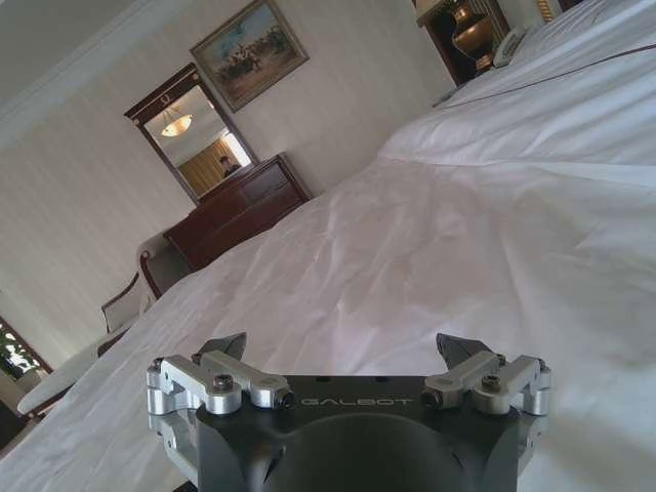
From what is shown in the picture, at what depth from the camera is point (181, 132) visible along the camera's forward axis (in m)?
3.46

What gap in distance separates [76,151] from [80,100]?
16.91 inches

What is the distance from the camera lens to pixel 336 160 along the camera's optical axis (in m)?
3.55

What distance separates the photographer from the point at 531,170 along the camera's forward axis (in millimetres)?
555

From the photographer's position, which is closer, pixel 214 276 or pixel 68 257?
pixel 214 276

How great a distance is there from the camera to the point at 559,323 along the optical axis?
29.5 centimetres

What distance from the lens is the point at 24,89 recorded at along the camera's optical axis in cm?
323.2

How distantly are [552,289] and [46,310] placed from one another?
4617mm

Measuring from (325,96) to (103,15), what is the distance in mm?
1803

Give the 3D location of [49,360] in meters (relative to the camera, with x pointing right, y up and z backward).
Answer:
(-2.769, -1.128, -4.020)

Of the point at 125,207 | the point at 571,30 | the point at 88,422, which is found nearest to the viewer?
the point at 88,422

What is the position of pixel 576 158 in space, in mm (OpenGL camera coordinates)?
(286, 103, -452)

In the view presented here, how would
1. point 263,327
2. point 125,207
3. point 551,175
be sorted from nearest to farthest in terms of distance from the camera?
point 551,175 < point 263,327 < point 125,207

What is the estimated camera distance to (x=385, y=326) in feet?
1.39

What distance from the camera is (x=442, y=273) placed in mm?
444

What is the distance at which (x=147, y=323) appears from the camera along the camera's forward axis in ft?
4.44

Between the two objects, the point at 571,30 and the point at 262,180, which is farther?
the point at 262,180

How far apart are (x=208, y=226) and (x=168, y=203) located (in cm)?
63.7

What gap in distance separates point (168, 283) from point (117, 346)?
205.6 cm

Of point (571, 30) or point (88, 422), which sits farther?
point (571, 30)

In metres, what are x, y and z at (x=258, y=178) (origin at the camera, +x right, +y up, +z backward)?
(-0.512, 0.550, -3.163)

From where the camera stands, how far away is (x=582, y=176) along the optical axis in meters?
0.46

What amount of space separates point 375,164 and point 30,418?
4.92 meters
